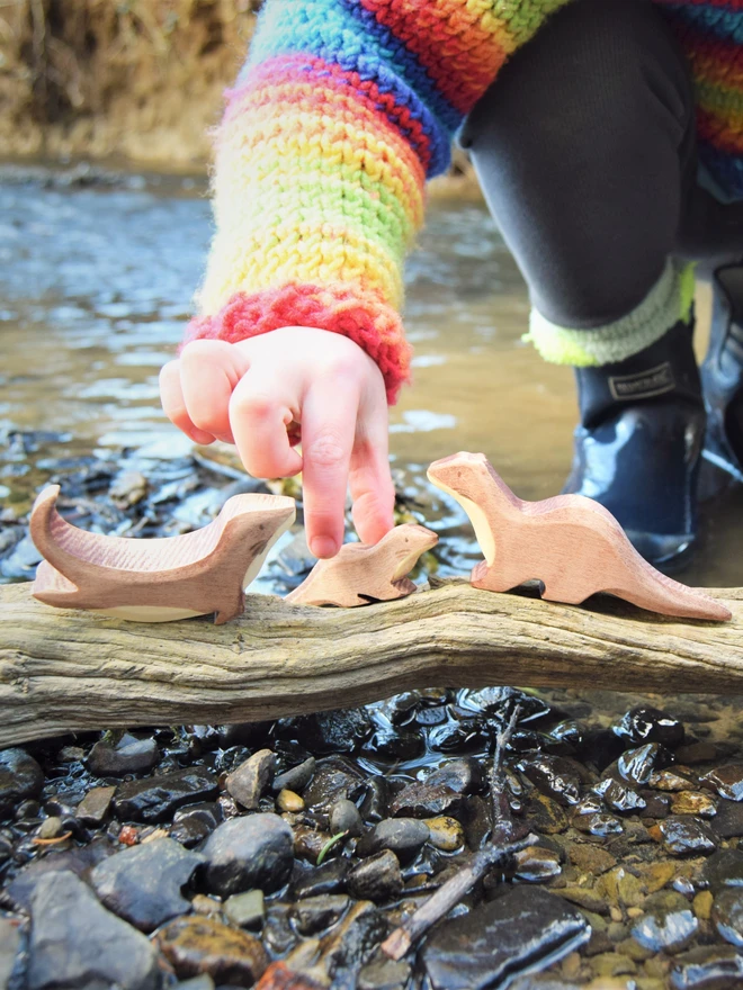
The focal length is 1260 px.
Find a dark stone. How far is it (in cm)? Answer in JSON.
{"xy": [146, 882], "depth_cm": 39.7}
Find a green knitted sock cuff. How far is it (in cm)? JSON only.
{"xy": [623, 330], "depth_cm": 66.4}
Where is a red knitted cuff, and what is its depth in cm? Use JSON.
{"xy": [320, 316], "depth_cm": 47.4}
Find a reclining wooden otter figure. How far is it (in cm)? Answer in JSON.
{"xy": [558, 546], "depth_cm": 46.9}
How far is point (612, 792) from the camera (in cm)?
45.7
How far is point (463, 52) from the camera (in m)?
0.546
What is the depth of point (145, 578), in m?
0.447
